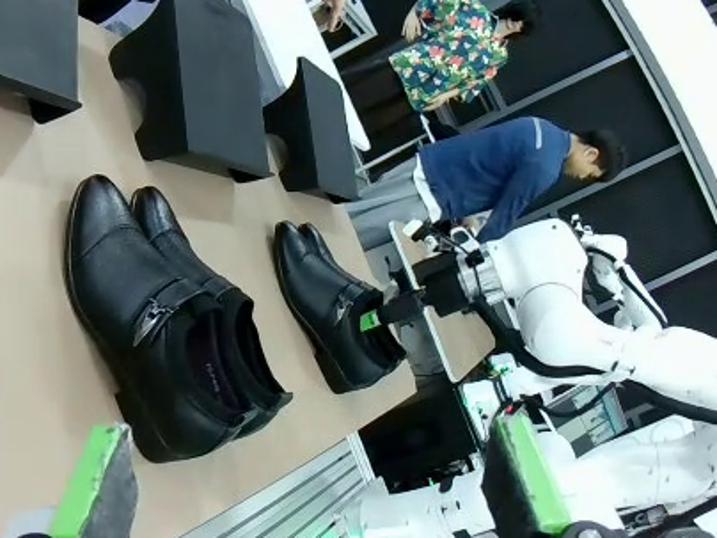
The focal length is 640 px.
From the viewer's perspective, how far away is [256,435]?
0.69 m

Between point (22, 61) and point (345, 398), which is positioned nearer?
point (22, 61)

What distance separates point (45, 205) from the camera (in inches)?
20.69

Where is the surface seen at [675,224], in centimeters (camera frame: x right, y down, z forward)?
(243.8, -33.0, 453.7)

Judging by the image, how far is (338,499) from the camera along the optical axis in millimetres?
1083

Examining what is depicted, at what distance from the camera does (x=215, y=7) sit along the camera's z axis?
0.80 meters

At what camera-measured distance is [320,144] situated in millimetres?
1118

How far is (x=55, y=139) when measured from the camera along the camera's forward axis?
0.57 meters

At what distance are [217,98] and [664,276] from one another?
458.4 cm

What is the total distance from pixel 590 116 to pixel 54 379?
4960 millimetres

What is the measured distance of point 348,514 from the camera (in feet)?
3.54

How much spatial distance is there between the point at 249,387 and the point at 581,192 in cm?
471.2

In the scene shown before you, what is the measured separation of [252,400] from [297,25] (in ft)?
4.62

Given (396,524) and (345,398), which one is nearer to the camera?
(345,398)

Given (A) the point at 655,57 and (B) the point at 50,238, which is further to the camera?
(A) the point at 655,57

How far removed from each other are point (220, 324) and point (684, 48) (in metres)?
4.75

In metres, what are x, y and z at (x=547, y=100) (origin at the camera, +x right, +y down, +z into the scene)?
(1.525, -1.338, 4.891)

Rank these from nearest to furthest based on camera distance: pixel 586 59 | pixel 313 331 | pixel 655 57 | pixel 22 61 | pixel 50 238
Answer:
pixel 22 61, pixel 50 238, pixel 313 331, pixel 655 57, pixel 586 59

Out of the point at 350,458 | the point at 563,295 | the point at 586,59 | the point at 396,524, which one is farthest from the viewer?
the point at 586,59

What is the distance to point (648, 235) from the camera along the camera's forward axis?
4628 millimetres

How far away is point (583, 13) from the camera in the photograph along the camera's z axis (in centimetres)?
471.7

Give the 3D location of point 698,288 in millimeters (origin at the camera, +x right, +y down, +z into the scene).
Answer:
(2604, 156, 4462)

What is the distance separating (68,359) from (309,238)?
547mm
